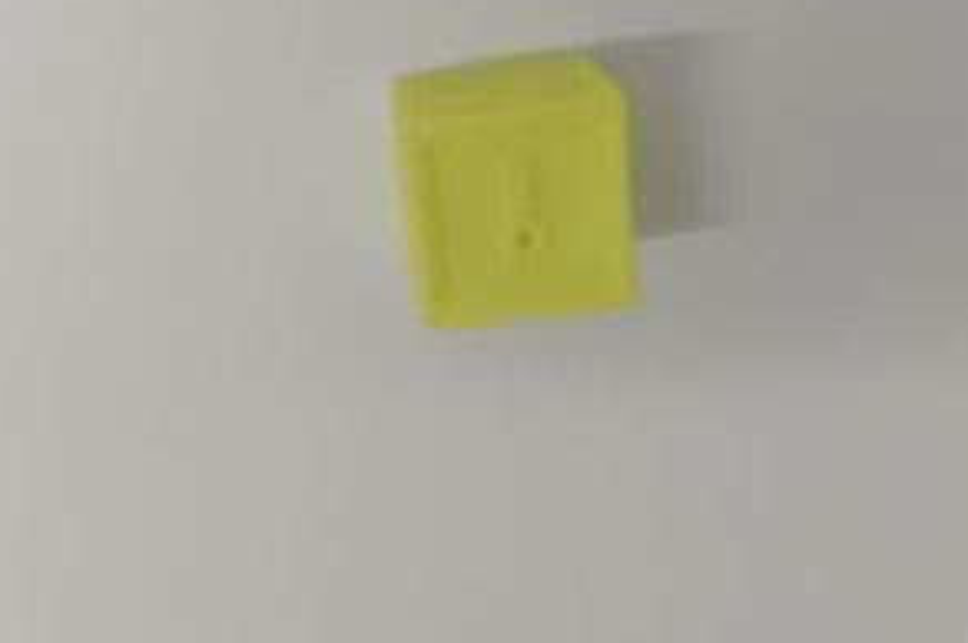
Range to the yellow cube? 40.9 centimeters
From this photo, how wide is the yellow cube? 5.6 centimeters
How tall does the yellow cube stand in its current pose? 4.9 centimeters
